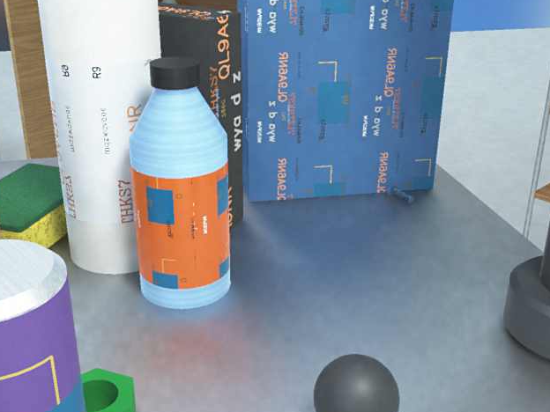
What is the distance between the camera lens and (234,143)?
21.33 inches

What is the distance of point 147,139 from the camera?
41.7 centimetres

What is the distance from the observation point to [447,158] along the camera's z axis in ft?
9.40

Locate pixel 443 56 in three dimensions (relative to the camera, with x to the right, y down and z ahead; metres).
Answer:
(0.141, -0.125, 0.585)

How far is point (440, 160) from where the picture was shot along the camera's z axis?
2.85 m

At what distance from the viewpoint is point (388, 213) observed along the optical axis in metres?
0.59

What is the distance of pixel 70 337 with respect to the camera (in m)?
0.25

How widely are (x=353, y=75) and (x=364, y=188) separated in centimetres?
10.5

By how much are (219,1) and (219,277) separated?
158.0cm

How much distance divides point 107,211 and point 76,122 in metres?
0.07

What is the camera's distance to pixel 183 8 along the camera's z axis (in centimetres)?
52.1

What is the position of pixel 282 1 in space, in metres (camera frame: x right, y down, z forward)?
(0.006, -0.159, 0.540)

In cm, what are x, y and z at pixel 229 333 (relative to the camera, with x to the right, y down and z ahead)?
(-2.8, 7.9, 43.5)

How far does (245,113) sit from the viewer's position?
589 mm

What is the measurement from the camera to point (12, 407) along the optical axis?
0.771 ft
